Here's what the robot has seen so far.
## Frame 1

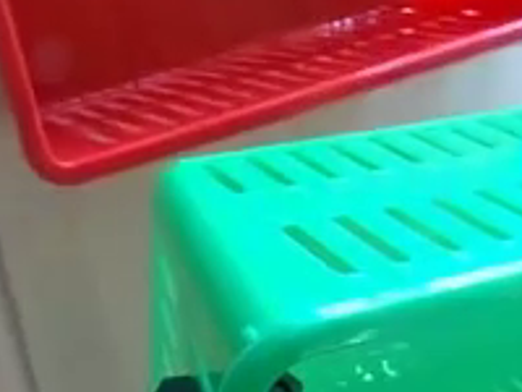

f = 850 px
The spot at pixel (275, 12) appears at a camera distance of 10.0 inches.
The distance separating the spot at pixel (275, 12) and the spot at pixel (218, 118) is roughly 3.2 inches.
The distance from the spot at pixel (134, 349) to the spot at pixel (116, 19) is 9.2 inches.
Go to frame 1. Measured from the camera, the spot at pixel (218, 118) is 7.1 inches away.
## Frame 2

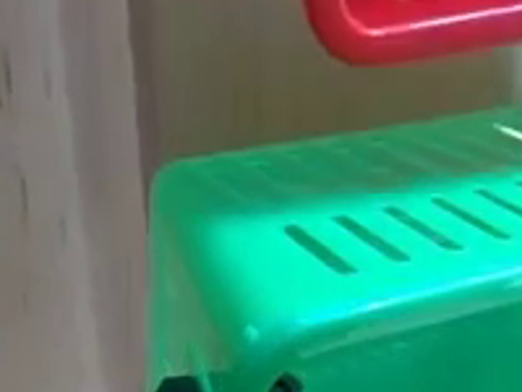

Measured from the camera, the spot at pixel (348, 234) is 4.3 inches away.
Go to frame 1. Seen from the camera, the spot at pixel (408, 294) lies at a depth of 3.5 inches.
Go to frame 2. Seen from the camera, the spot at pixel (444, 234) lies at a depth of 4.3 inches.
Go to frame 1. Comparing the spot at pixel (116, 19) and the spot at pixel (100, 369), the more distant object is the spot at pixel (100, 369).
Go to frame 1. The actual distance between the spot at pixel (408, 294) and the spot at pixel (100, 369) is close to 13.8 inches.
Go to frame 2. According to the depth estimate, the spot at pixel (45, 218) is 12.1 inches from the camera.
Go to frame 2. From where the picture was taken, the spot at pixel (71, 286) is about 12.6 inches away.
